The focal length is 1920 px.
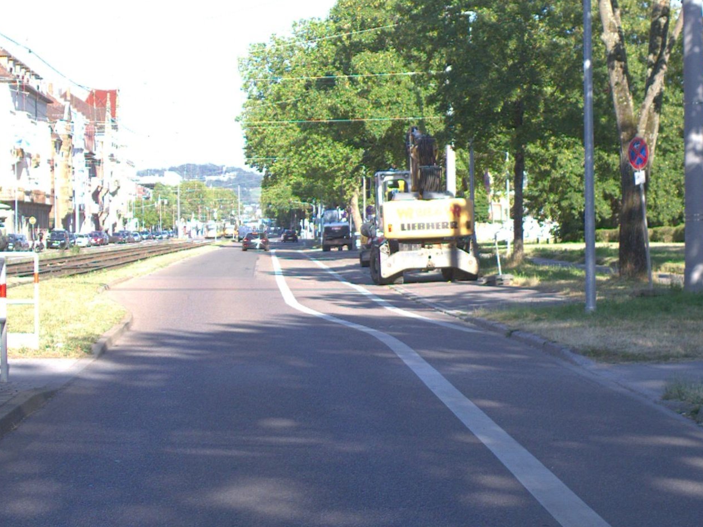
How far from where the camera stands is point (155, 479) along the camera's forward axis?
11428mm

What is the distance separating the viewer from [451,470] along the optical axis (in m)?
12.1

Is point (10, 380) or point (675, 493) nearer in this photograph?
point (675, 493)

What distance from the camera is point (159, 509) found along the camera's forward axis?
33.7 feet

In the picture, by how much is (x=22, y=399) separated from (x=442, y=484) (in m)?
4.93

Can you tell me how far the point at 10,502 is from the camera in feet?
34.8

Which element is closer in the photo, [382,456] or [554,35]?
[382,456]

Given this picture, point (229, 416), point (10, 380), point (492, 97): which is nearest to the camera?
point (229, 416)

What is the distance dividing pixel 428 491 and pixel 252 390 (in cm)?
649

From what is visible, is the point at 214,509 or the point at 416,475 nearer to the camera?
the point at 214,509

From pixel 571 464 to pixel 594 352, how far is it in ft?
31.4

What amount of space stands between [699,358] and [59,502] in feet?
38.8

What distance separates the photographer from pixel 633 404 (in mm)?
16850

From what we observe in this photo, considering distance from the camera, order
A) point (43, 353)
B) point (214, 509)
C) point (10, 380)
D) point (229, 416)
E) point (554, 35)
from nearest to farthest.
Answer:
1. point (214, 509)
2. point (229, 416)
3. point (10, 380)
4. point (43, 353)
5. point (554, 35)

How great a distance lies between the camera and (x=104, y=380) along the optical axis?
18.5 meters

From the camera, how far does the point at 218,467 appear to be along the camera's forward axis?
1210 cm

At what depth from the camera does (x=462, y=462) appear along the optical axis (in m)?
12.6

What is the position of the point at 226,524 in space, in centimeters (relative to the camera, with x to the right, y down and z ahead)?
(-64, 133, 987)

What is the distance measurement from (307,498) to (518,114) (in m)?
48.6

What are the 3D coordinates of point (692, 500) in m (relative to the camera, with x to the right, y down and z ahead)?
(1.93, 1.34, 10.98)

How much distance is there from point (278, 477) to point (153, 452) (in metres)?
1.56

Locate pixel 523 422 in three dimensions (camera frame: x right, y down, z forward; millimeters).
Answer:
(1355, 1250, 15236)

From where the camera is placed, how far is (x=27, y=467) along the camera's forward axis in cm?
1196
